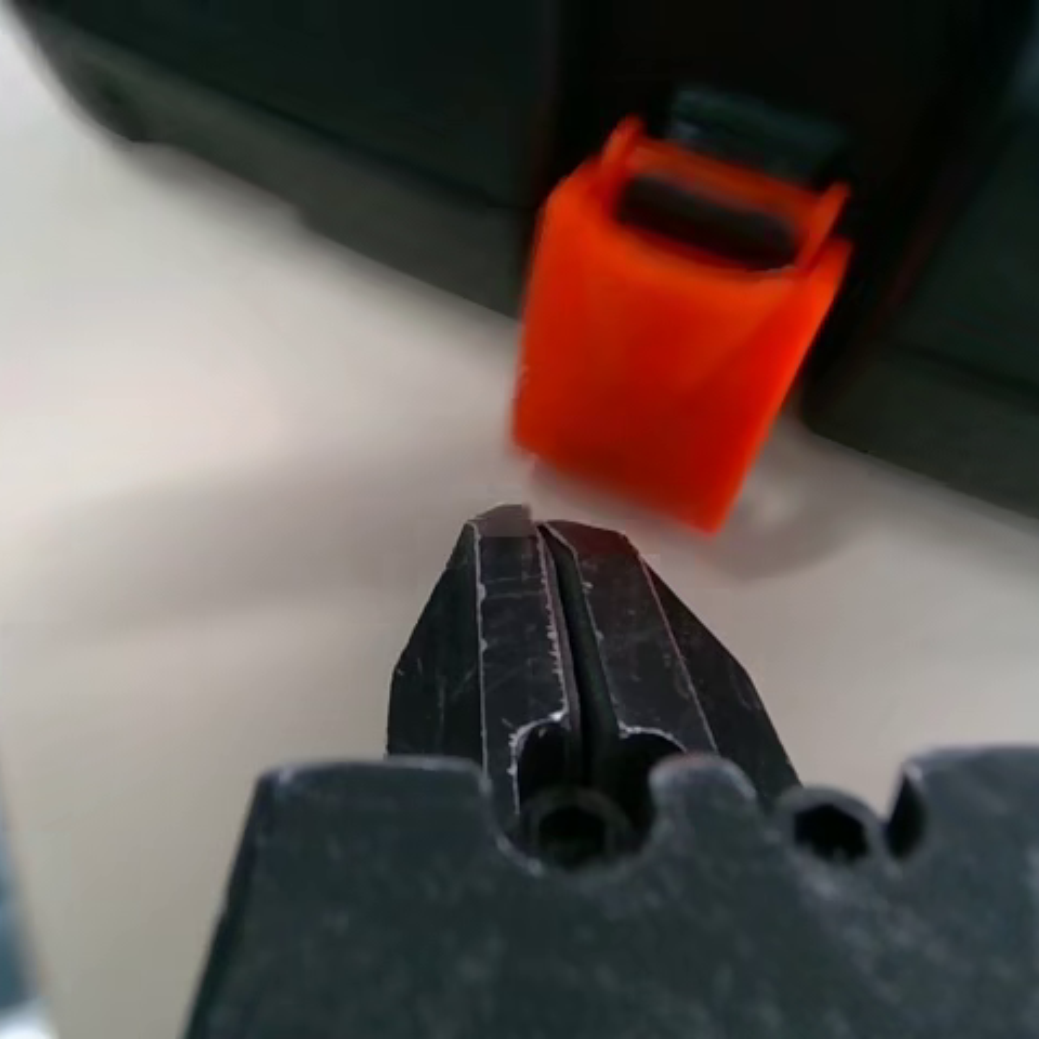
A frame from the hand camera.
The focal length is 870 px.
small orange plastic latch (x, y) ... (x=678, y=325)
